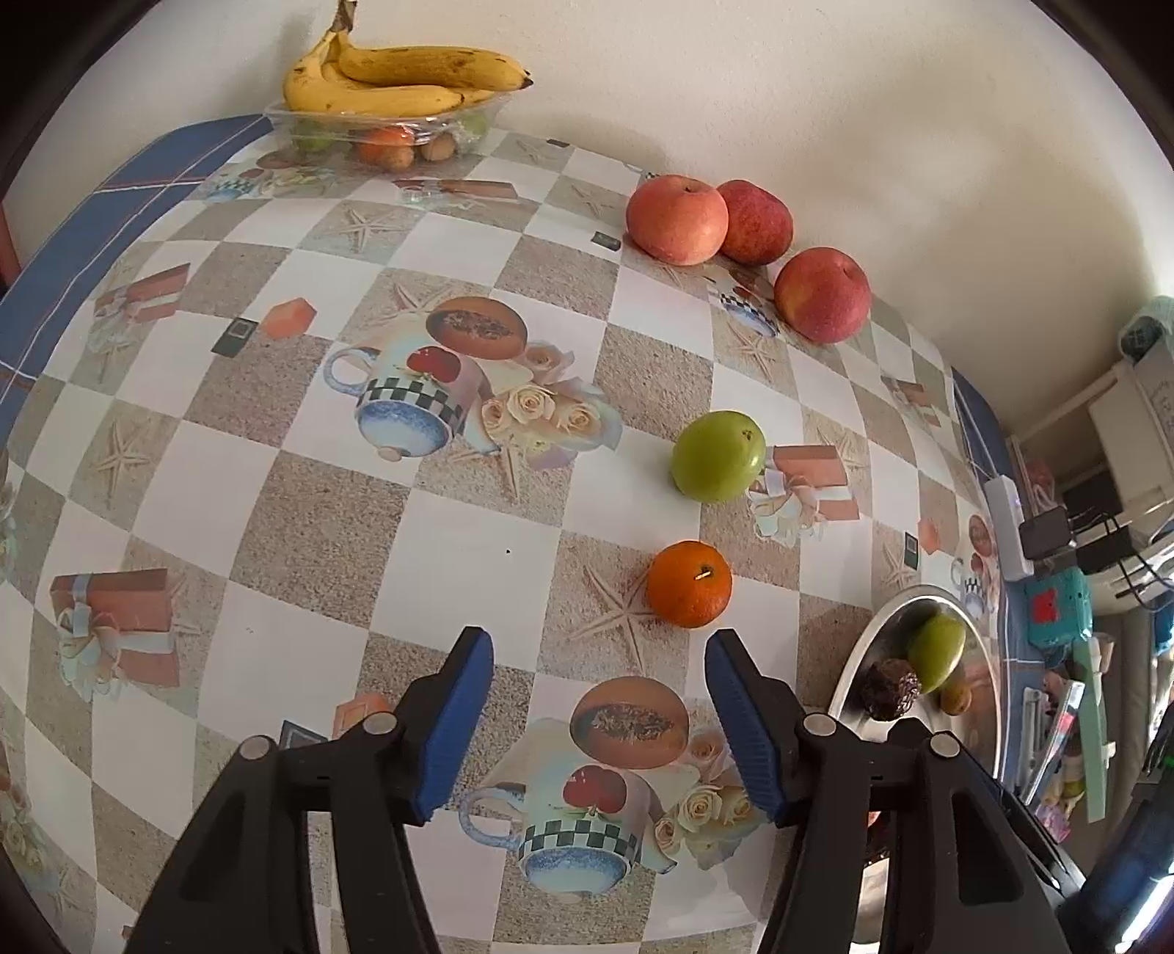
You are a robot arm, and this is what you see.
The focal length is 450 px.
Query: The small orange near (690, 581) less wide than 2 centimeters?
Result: No
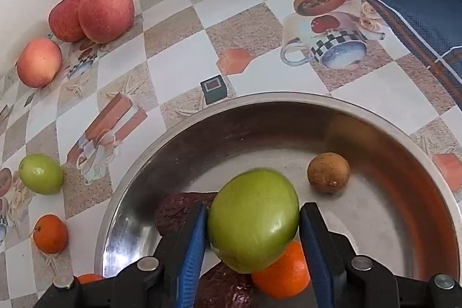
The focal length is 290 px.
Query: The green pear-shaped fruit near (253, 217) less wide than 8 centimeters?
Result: Yes
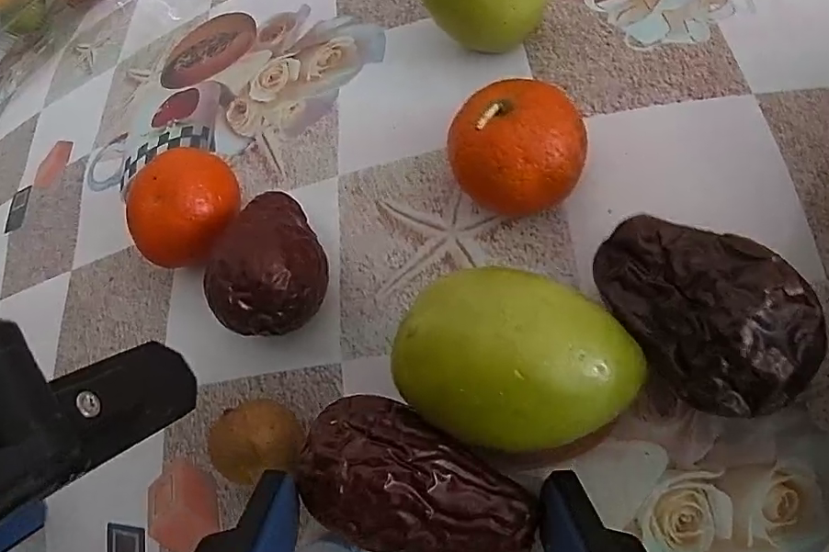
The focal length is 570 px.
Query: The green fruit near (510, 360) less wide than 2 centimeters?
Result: No
